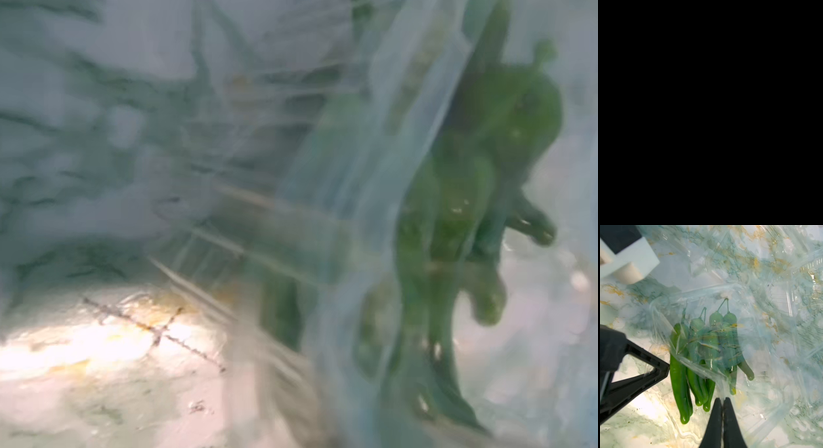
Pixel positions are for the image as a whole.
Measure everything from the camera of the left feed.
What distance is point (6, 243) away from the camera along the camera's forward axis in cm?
8.9

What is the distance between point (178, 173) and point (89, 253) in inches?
1.02

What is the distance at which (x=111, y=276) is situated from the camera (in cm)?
10.4

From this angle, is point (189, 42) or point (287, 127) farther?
point (287, 127)

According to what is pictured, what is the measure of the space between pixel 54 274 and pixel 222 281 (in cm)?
4.2

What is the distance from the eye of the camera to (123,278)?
106 millimetres

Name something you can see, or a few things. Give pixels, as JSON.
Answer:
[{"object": "clear box", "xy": [553, 340]}]

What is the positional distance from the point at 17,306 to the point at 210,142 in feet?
0.17

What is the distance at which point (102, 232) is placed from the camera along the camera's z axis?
0.329 ft

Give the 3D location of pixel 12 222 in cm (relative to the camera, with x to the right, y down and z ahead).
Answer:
(-5.7, 0.0, 8.9)

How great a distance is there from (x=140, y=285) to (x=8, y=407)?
0.121 ft

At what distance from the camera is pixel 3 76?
0.268ft

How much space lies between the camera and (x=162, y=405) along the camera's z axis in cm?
12.4

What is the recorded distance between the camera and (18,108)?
8.4cm

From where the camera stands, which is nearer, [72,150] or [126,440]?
[72,150]

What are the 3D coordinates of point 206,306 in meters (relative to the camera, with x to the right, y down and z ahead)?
(-0.025, 0.022, 0.123)

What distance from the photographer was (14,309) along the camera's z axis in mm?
94

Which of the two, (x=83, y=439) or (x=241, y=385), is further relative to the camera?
(x=241, y=385)
